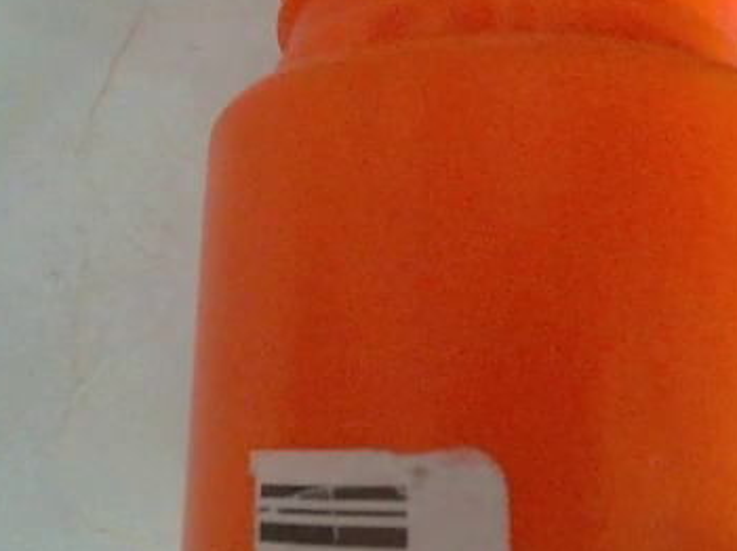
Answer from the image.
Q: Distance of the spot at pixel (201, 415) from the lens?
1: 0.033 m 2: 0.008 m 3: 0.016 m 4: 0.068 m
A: 4: 0.068 m
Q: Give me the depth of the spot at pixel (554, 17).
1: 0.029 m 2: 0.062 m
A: 2: 0.062 m
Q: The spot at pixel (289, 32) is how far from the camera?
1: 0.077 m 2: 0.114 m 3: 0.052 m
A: 1: 0.077 m
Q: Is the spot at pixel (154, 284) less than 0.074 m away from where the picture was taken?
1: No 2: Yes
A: 1: No
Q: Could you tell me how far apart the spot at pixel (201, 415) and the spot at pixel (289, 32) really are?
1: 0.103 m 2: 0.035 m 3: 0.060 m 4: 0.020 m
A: 2: 0.035 m
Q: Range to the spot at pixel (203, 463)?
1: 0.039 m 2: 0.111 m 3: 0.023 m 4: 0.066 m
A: 4: 0.066 m
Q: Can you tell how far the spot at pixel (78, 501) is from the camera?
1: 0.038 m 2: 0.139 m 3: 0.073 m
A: 2: 0.139 m
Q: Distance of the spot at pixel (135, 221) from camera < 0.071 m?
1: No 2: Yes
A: 1: No
